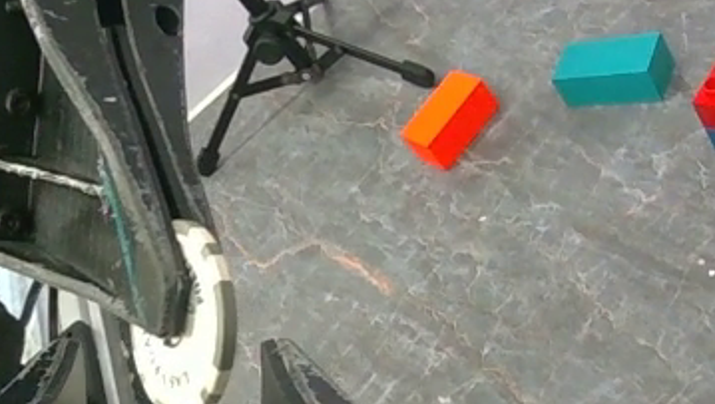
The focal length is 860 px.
Which one is more in the foreground, the small round chip at <186, 347> or the spot at <120, 20>? Reply in plain English.
=> the small round chip at <186, 347>
Pick the nearer of the spot at <188, 80> and the spot at <257, 243>. Reply in plain English.
=> That's the spot at <257, 243>.
Guess how far the spot at <614, 32> is from the lens. (in mm) Reply in plain English.
=> 524 millimetres from the camera.
